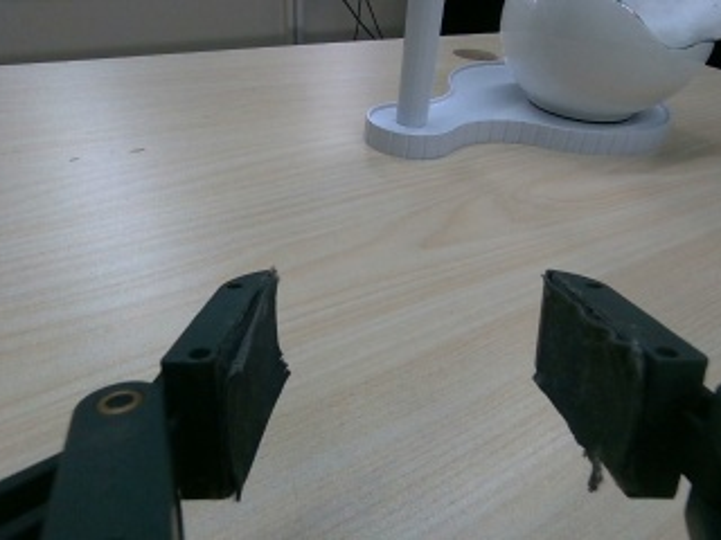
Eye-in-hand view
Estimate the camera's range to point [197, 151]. 28.7 cm.
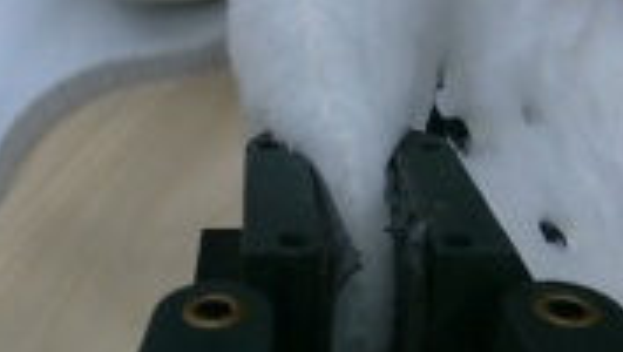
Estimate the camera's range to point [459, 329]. 7.8 cm.
